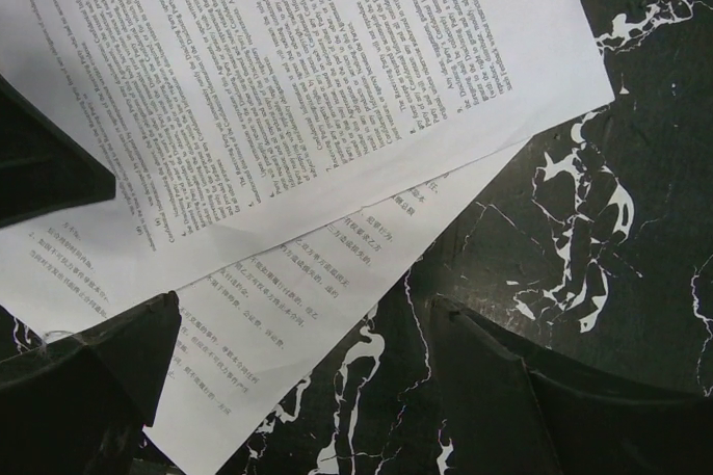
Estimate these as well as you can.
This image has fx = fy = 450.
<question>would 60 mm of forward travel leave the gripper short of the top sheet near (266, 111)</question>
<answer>yes</answer>
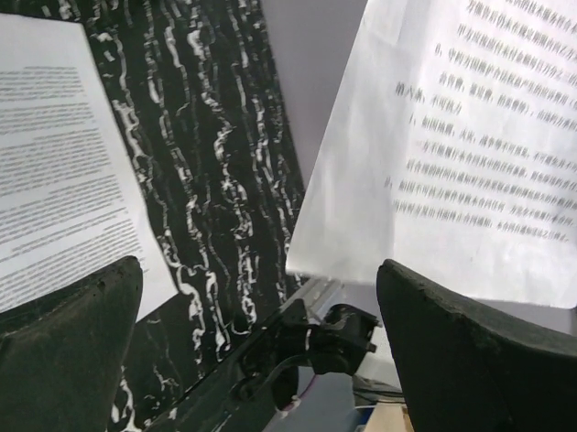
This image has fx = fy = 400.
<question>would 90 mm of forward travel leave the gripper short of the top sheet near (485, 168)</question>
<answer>no</answer>
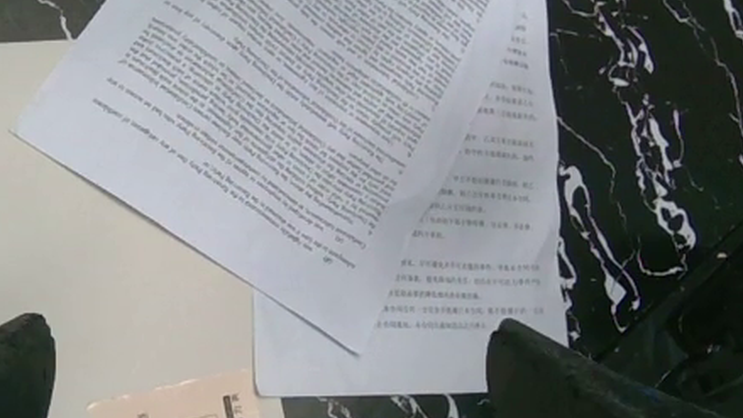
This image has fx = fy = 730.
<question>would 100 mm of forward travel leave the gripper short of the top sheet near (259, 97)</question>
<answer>yes</answer>
